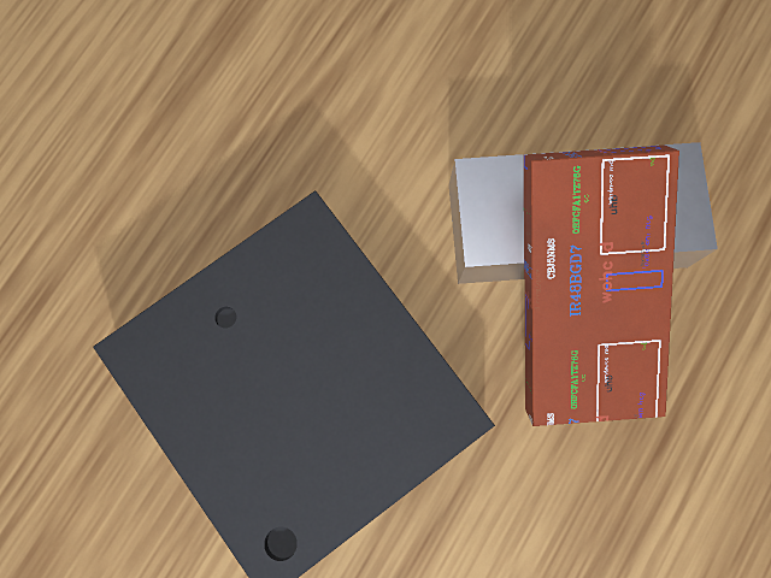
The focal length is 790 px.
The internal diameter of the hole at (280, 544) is 1.6 cm.
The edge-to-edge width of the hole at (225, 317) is 1.1 cm.
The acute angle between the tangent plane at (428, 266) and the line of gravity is 90 deg.
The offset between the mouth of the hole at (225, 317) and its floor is 0.6 cm.
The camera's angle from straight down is 12 deg.
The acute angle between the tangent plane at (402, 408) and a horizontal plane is 0 deg.
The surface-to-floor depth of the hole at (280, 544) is 1.1 cm.
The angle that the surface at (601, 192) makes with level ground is 30 deg.
